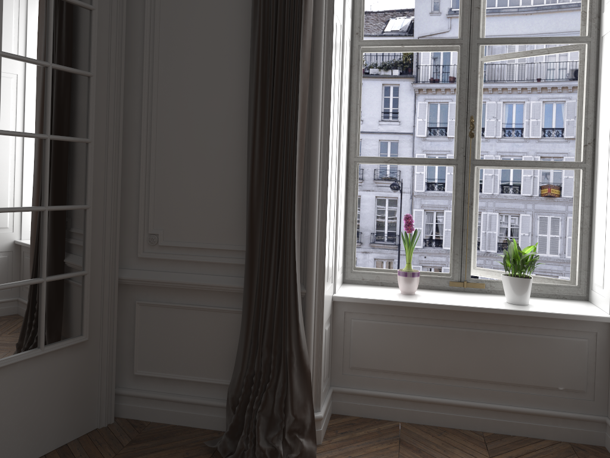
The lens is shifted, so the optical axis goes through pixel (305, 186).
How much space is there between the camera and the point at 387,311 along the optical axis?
300 centimetres

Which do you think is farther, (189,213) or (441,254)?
(441,254)

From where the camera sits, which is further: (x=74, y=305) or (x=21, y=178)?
(x=74, y=305)

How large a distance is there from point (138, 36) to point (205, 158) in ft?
2.57

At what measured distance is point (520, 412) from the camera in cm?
284

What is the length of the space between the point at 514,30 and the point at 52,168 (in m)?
5.14

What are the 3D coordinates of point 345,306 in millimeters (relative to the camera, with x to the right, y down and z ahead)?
(236, 693, 3044)

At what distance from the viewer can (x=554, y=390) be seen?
2.83m

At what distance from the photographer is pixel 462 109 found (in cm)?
321

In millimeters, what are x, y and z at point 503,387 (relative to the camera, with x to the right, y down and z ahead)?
(1087, 1099, 2881)

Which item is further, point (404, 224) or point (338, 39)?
point (404, 224)

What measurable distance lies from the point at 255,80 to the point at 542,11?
443cm

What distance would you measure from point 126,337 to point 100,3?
1795mm

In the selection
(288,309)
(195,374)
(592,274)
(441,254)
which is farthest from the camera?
(441,254)

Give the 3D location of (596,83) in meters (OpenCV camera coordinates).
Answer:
(1.70, -0.60, 3.08)

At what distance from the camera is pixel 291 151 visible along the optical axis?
264 centimetres

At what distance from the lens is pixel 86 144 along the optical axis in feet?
8.69

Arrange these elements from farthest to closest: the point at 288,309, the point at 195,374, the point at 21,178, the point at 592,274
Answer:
the point at 592,274
the point at 195,374
the point at 288,309
the point at 21,178

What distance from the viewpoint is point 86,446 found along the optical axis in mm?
2590

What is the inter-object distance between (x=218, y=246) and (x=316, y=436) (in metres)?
1.06

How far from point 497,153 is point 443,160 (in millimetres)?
2974

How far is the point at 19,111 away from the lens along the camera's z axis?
2.33m

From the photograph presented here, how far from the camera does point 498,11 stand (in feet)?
19.3
